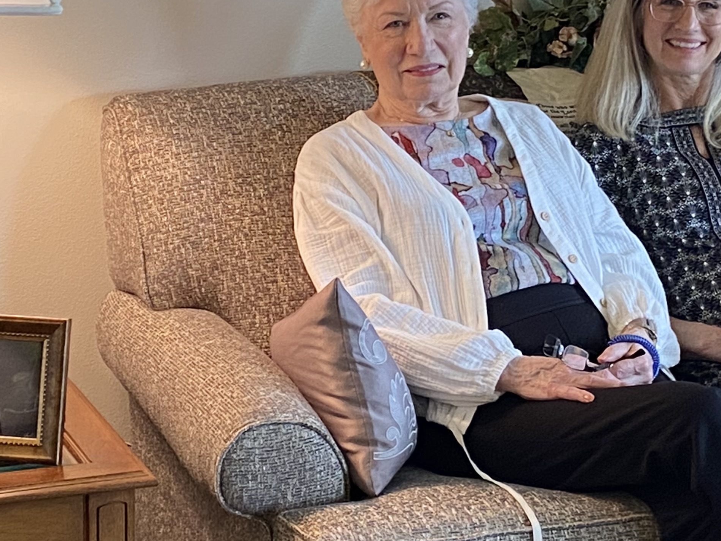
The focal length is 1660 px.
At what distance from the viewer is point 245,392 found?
2.06 metres

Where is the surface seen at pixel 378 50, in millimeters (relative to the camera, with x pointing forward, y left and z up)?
(2453, -26, 324)

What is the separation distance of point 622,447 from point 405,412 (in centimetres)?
28

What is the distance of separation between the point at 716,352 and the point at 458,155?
1.59ft

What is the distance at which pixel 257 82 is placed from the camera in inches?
105

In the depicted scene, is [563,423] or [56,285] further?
[56,285]

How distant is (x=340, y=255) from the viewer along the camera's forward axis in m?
2.31

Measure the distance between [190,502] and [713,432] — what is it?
752mm

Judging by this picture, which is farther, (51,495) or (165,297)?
(165,297)

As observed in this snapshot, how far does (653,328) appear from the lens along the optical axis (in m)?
2.37

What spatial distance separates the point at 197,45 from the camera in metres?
2.73

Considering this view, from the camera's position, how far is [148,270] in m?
2.51

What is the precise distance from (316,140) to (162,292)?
332 millimetres

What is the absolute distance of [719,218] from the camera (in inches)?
101

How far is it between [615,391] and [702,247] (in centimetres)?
49

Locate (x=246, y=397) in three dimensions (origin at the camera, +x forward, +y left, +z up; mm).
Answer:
(2041, 138, -154)

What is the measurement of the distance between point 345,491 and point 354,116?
25.0 inches

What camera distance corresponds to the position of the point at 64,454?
212 centimetres

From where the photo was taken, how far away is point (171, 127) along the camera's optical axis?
2.54 m

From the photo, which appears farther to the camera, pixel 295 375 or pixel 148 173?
pixel 148 173

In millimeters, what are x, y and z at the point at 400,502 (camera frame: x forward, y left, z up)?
(2035, -49, -283)
